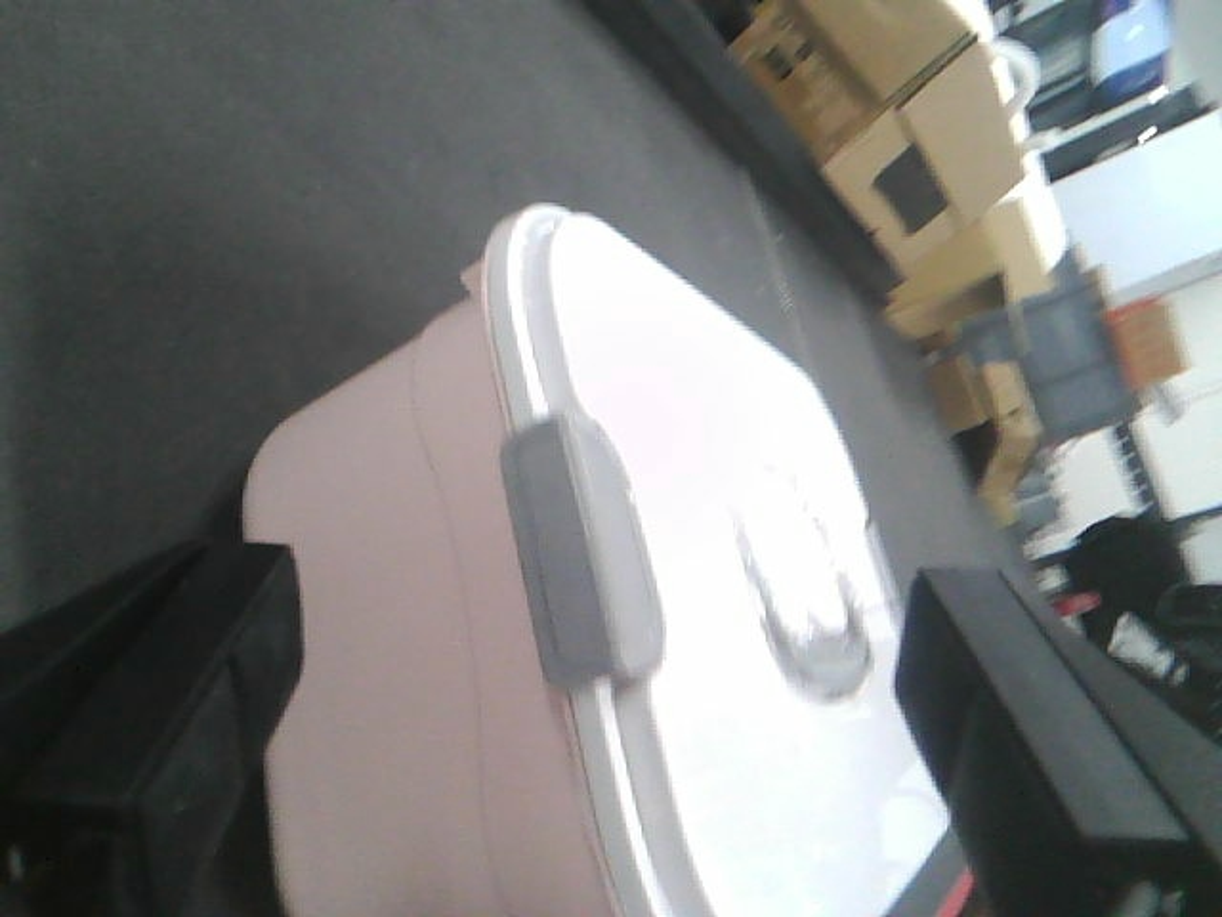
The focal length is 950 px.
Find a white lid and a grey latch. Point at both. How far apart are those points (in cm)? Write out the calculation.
White lid: pixel (760, 788), depth ≈ 24.4 cm
Grey latch: pixel (587, 574), depth ≈ 21.9 cm
Gap across the image ≈ 7.3 cm
Depth gap = 24.4 - 21.9 = 2.5 cm
Distance = √(gap across the image² + depth gap²) = √(7.3² + 2.5²) = 7.7 cm
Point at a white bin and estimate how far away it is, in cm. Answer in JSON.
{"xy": [711, 759], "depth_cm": 22.9}
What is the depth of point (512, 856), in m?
0.223
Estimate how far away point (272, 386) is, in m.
0.362
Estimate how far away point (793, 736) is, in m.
0.276
